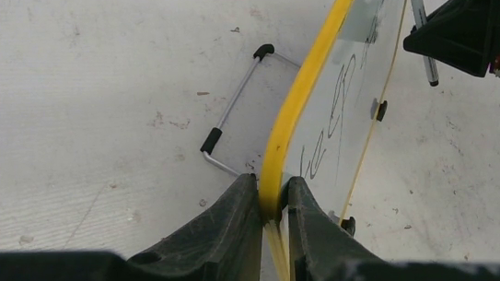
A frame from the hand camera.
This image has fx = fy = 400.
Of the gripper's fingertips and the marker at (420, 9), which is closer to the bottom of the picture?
the gripper's fingertips
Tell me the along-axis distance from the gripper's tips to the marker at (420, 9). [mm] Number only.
234
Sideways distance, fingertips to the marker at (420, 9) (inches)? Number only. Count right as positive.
5
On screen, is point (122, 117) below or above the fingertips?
above
